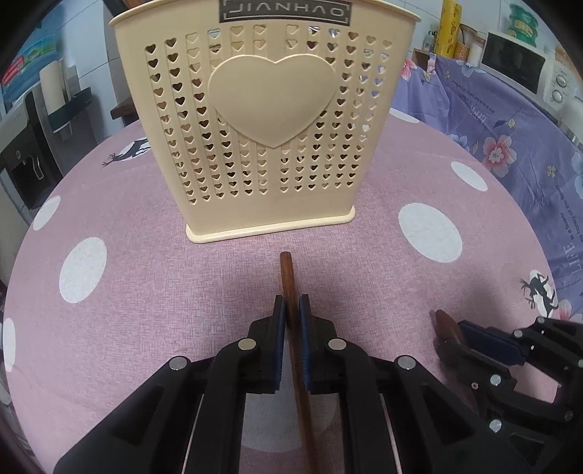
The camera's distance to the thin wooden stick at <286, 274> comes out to 13.8 centimeters.
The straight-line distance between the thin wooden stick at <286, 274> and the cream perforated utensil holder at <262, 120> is 8.9 centimeters.
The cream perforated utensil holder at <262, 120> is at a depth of 9.2 centimeters.
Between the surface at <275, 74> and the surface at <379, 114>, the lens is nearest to the surface at <275, 74>.
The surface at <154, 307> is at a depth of 12.3 centimeters.
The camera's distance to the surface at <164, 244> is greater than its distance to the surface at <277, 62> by 8.3 centimeters.
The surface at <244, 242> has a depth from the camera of 15.6 centimeters.
